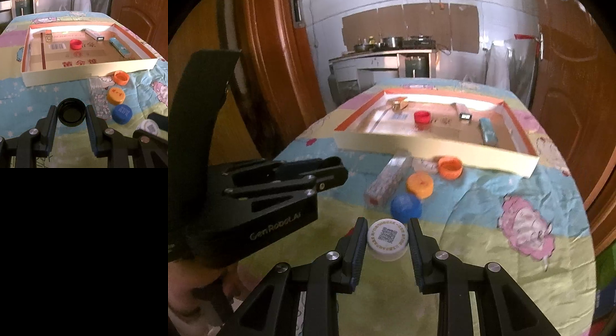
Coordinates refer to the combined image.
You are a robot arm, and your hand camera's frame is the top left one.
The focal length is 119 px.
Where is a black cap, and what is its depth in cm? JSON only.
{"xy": [72, 115], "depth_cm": 11.9}
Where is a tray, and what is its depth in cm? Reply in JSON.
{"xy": [86, 71], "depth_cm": 20.2}
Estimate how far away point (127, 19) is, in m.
0.831
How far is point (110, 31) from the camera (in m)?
0.387
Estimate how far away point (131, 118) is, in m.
0.160
